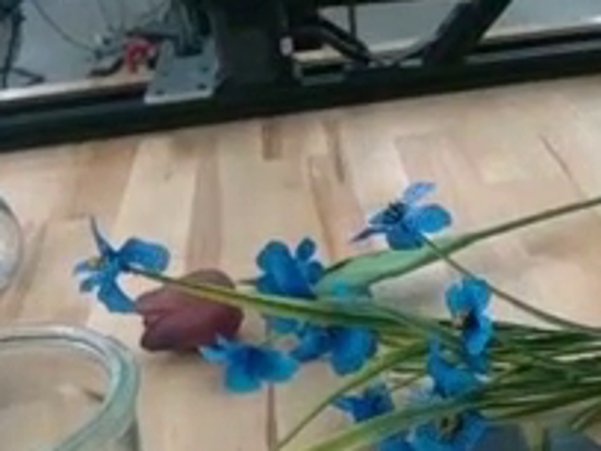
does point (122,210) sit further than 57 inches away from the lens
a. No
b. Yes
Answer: a
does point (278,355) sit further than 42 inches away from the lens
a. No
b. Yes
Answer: a
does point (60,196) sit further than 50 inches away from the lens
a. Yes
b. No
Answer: b
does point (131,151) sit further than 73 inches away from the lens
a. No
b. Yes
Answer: a
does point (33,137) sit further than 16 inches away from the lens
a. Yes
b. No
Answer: a
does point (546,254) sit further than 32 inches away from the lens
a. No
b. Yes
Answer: a
